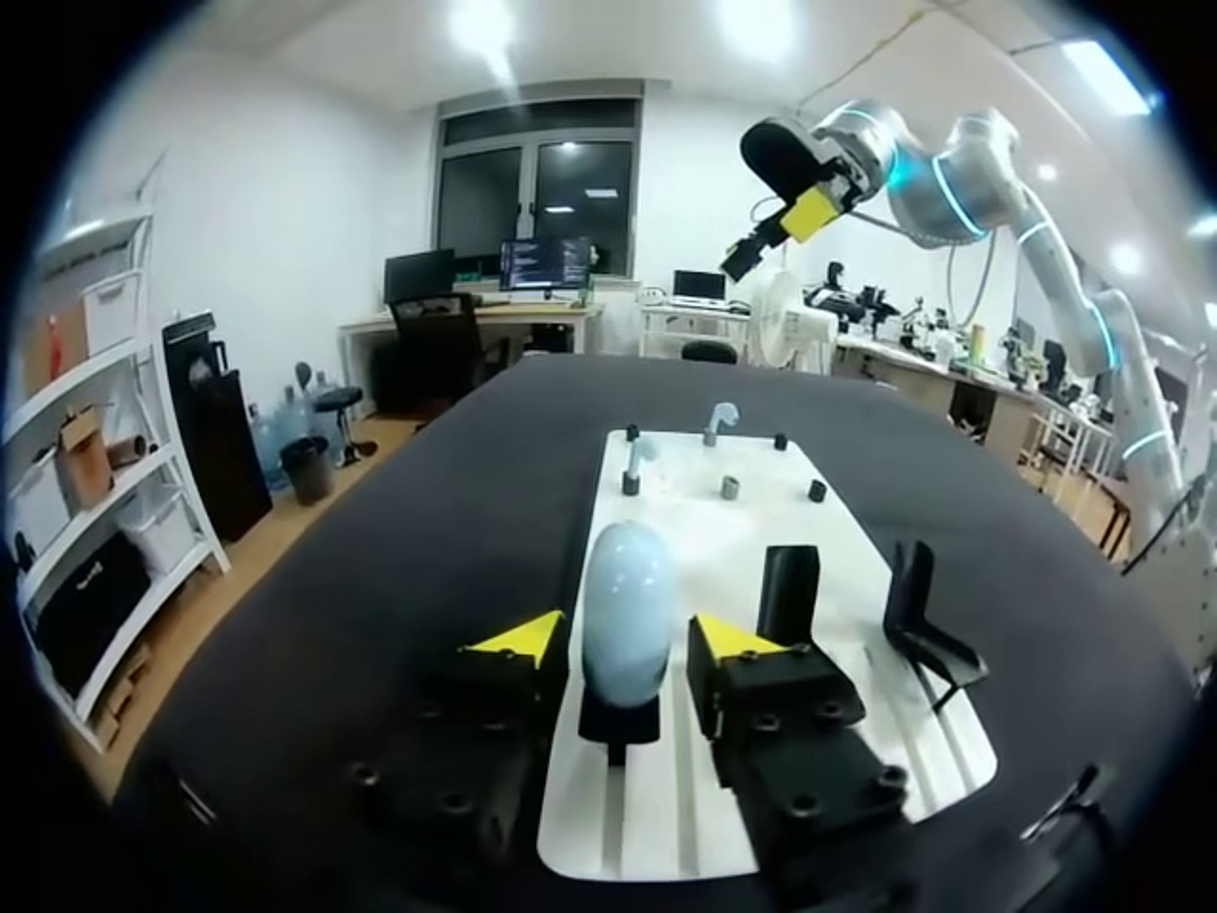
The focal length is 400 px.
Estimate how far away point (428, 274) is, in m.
2.17
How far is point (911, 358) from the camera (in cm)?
126.6
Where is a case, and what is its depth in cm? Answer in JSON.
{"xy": [626, 605], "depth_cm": 9.3}
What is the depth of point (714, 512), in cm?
22.4
